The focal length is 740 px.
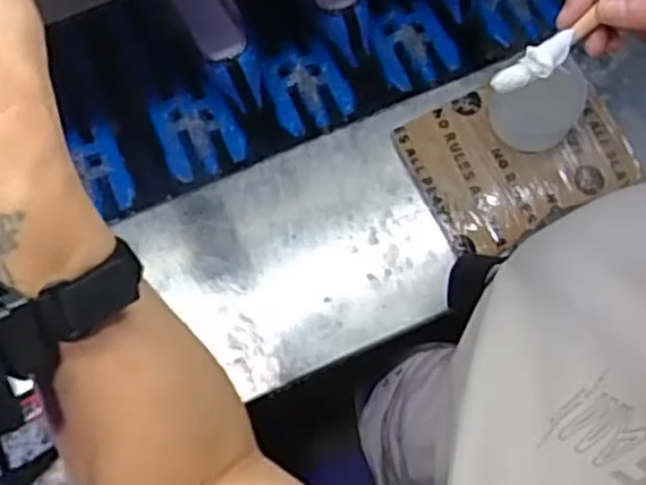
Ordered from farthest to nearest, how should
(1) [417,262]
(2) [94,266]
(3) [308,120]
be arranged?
(3) [308,120], (1) [417,262], (2) [94,266]

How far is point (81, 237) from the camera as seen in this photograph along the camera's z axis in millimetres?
336

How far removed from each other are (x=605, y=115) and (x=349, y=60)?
0.31 meters

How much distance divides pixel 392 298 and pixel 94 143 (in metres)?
0.41

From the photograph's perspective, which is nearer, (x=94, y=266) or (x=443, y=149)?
(x=94, y=266)

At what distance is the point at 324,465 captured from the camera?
4.168 ft

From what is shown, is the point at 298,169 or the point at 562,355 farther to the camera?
the point at 298,169

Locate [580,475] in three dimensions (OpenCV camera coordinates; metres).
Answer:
(0.092, 0.083, 0.265)

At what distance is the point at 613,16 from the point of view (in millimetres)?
452

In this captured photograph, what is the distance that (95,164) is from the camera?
0.90 meters

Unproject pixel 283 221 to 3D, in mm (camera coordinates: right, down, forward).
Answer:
(-44, -24, 844)

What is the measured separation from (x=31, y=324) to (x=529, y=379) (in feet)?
0.76

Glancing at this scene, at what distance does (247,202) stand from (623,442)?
62.8 cm

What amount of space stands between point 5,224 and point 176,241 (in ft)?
1.68

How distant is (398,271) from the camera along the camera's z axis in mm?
810

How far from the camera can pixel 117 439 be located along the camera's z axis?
35.2 cm

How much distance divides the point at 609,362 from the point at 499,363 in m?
0.09

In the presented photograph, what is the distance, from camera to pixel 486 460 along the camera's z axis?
1.044 ft

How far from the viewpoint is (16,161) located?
319mm

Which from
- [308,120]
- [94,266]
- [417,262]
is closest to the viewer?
[94,266]

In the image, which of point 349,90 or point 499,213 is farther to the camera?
point 349,90

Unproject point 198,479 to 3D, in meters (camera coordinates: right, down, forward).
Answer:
(-0.059, 0.113, 0.360)

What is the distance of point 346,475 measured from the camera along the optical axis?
49.86 inches
